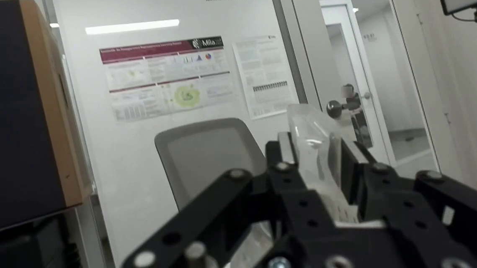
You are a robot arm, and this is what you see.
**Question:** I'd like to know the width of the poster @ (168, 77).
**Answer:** approx. 0.47 m

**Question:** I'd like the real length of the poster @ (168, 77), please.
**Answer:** approx. 0.79 m

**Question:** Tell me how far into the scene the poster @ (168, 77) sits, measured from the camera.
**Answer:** approx. 2.05 m

